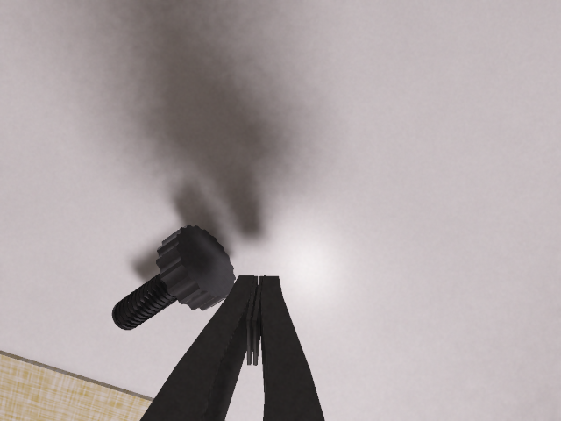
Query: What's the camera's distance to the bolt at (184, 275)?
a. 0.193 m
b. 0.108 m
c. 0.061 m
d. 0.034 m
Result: b. 0.108 m
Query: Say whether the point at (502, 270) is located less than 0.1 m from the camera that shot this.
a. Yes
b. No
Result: b. No
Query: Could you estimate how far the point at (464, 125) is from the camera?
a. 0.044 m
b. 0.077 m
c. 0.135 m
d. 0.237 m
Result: c. 0.135 m
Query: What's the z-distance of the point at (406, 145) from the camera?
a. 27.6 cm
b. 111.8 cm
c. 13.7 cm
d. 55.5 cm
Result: c. 13.7 cm
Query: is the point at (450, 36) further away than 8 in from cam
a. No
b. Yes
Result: a. No
